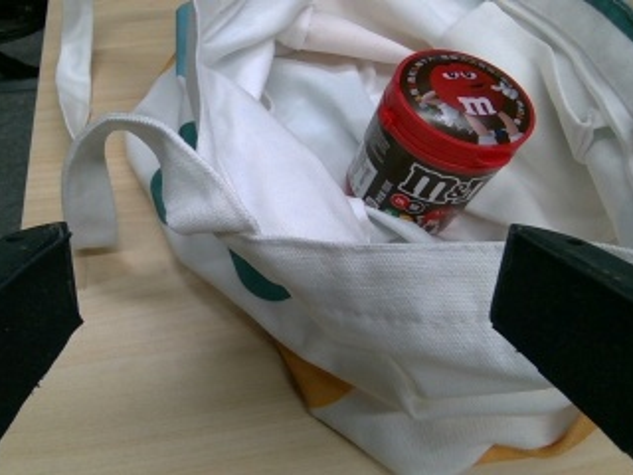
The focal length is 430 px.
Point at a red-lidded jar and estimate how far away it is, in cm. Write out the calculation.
Location: (452, 123)
Edge pixels: (378, 108), (498, 168)
Span in pixels = √((498 - 378)² + (168 - 108)²) = 134 px
Physical span ≈ 5.7 cm
Distance = focal length · physical span / span in pixels = 430 · 5.7 / 134 = 18.3 cm
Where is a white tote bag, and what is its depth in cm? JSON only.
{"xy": [364, 291], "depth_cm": 13.0}
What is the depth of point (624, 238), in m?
0.181
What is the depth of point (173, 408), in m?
0.195
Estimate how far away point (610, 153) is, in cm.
19.6
